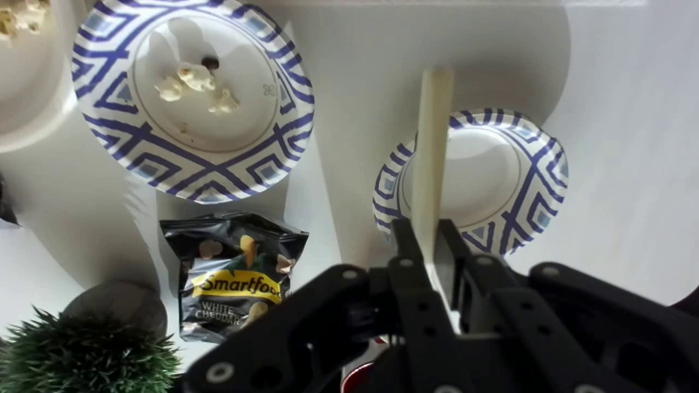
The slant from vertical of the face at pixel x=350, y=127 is 90°.
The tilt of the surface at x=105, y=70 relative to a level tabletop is 62°.
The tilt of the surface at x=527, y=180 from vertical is 26°.
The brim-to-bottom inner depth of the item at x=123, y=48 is 0.036 m.
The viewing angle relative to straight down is 34°.
